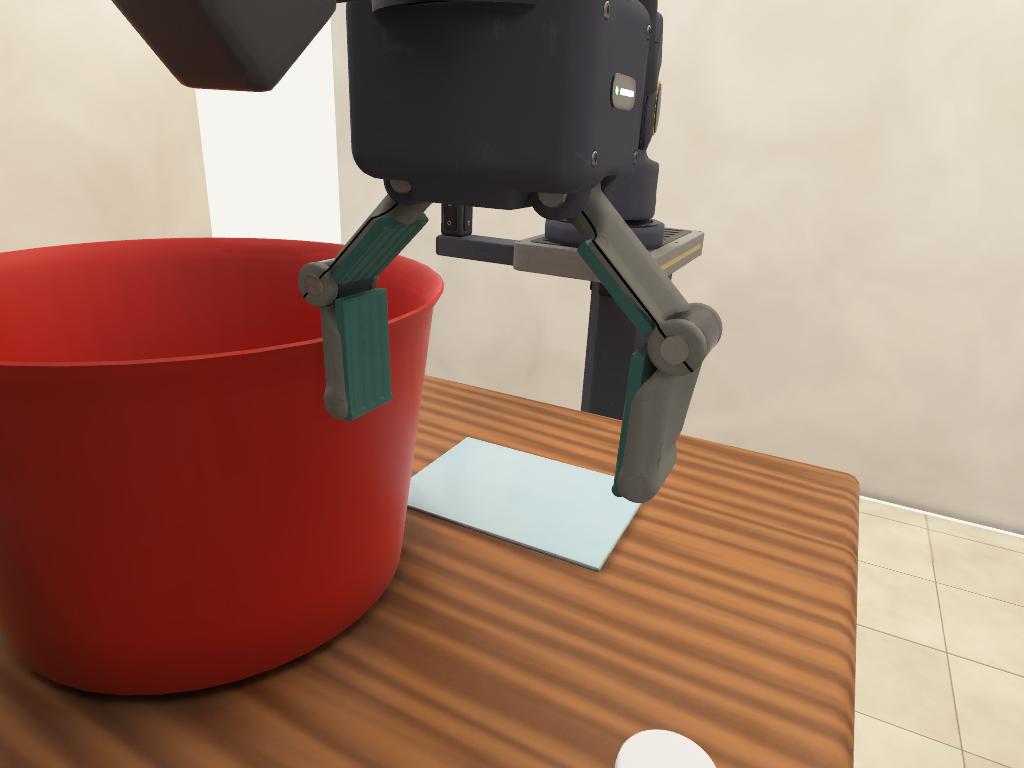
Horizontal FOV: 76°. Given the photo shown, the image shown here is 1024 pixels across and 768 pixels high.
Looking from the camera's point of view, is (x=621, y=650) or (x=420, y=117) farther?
(x=621, y=650)

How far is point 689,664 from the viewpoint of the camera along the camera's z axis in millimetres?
372

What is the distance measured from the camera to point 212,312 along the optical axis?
1.664ft

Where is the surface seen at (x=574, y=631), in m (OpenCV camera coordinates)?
(0.037, 0.148, 0.393)

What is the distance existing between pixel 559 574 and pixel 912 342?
6.572ft

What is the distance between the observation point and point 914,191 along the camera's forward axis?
1.907 meters

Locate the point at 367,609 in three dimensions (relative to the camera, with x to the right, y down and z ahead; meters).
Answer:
(-0.087, 0.135, 0.394)

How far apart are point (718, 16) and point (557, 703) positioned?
2179mm

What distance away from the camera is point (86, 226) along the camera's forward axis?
1932 millimetres

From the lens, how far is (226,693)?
339mm

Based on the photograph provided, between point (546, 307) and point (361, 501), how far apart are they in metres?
2.249

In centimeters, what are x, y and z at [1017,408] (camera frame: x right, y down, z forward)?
(150.0, 7.3, 195.3)

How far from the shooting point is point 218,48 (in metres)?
0.101

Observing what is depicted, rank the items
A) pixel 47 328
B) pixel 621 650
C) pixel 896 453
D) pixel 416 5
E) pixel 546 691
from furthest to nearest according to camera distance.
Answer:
pixel 896 453
pixel 47 328
pixel 621 650
pixel 546 691
pixel 416 5

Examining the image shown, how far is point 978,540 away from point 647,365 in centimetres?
234.4

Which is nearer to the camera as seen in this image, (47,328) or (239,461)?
(239,461)

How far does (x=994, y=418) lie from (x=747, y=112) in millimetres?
1194

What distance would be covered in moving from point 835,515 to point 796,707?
0.223 meters

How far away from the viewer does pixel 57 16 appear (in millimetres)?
1756

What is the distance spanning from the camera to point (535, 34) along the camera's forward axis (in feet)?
0.491

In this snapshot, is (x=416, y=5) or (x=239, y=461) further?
(x=239, y=461)

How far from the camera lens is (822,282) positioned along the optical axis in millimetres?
2089

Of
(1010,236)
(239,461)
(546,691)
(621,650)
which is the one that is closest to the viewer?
(239,461)
